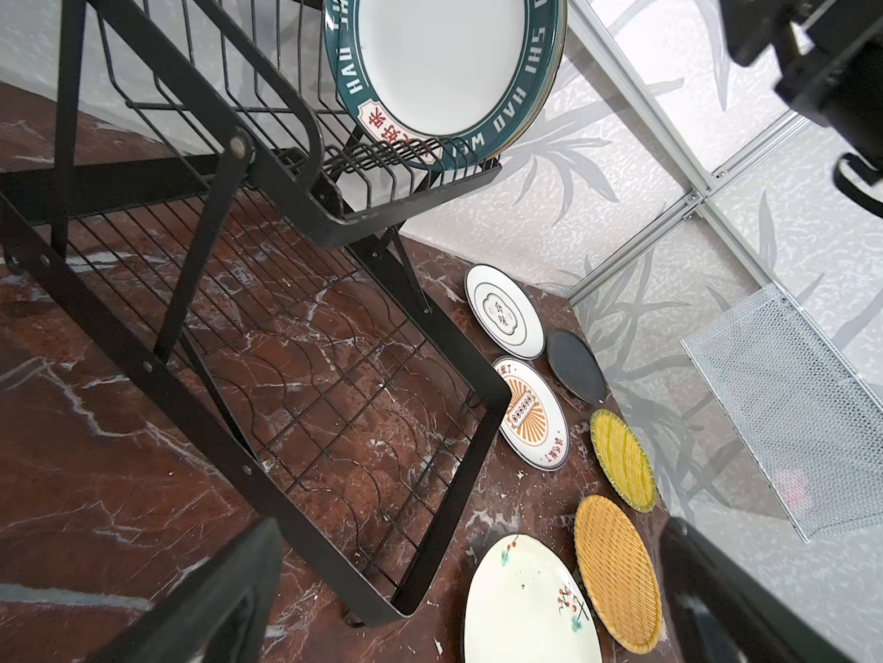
- Looking at the image, is the teal-rimmed plate at (445, 57) situated on the gripper's left or right?
- Left
- Please give the three-axis offset from the jaws to the white plate at (527, 610).
- Right: 63 millimeters, then down: 367 millimeters, then forward: 178 millimeters
- Side offset from my fingertips to the black dish rack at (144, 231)?
- Left: 317 millimeters
- Up or down in my own frame, to aim at the teal-rimmed plate at (445, 57)?
- Up
- How far is the black dish rack beyond where the jaws currently end, along the gripper axis?
- Around 303 millimeters
